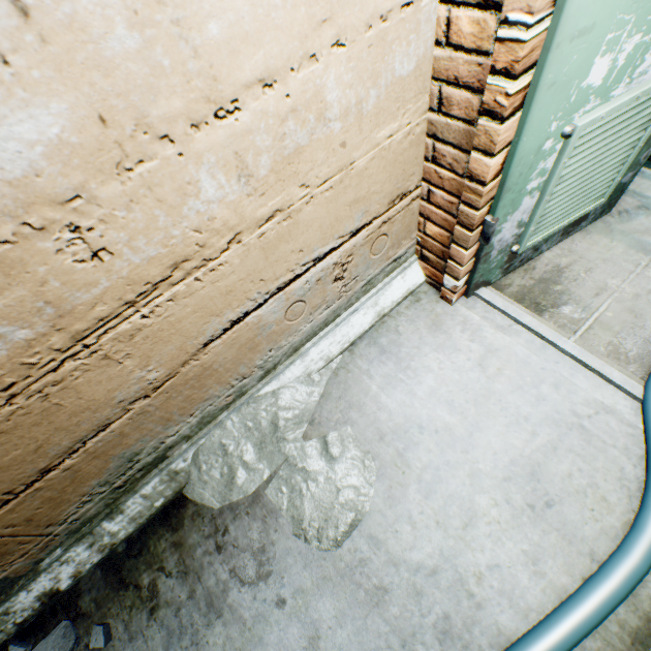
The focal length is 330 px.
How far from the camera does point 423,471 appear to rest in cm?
145

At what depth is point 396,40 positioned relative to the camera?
3.12ft

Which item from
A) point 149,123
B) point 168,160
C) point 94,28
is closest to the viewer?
point 94,28

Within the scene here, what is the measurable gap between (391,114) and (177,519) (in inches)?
74.0

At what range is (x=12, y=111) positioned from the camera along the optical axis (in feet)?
1.83

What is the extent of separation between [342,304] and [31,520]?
4.83ft

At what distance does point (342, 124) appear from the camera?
1005 millimetres

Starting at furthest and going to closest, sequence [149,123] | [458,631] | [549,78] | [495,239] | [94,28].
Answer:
[495,239]
[458,631]
[549,78]
[149,123]
[94,28]

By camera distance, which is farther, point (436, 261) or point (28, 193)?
point (436, 261)

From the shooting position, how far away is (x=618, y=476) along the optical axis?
1326mm

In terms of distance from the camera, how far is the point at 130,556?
1.47 metres

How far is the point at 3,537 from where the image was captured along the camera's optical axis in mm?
1139

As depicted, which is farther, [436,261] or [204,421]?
[436,261]

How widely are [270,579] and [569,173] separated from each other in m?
2.08

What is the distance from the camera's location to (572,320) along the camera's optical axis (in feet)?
5.56

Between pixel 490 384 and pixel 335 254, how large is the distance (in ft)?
3.20

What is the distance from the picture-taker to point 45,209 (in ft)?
2.18

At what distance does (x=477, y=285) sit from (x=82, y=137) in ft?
5.71

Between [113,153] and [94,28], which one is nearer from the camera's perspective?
[94,28]

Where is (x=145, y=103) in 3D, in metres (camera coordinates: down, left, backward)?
(-0.45, 0.36, -0.67)

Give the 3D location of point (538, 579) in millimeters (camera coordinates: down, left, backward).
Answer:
(931, -783, -1210)

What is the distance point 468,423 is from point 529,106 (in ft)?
4.03

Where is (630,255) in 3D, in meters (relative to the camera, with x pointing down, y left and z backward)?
(-0.39, -1.69, -1.83)
